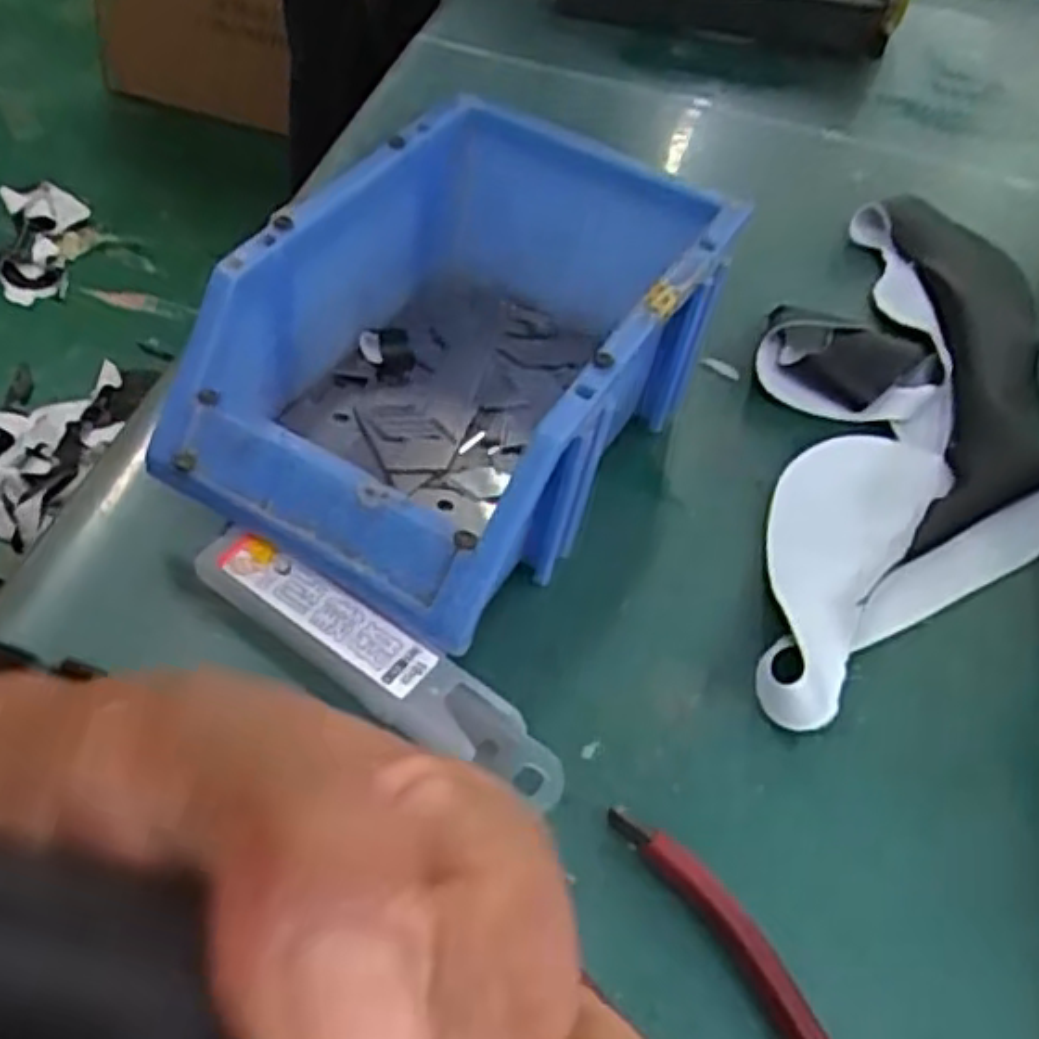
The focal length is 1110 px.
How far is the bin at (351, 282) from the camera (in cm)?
37.3
